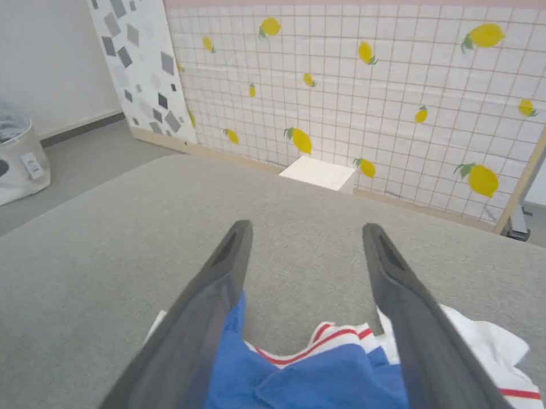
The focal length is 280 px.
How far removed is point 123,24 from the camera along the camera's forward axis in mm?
1174

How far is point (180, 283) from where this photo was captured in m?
0.303

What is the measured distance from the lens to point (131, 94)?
1.402m

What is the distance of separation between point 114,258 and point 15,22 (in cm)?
172.7

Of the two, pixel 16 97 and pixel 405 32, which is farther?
pixel 16 97

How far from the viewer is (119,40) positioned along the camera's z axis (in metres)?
1.244

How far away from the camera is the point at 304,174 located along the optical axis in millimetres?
894

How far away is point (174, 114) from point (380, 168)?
3.095ft

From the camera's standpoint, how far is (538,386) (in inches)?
7.58

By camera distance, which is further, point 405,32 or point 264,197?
point 405,32

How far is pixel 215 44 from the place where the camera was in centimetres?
96.9

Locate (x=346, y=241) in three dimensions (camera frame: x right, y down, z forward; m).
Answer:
(0.089, 0.045, 0.334)

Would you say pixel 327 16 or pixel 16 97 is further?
pixel 16 97

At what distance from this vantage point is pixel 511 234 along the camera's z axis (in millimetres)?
705

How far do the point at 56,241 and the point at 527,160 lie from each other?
942mm

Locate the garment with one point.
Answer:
(319,369)

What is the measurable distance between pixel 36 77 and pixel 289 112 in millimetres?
1452

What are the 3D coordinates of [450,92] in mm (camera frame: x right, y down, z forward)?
(431, -273, 640)
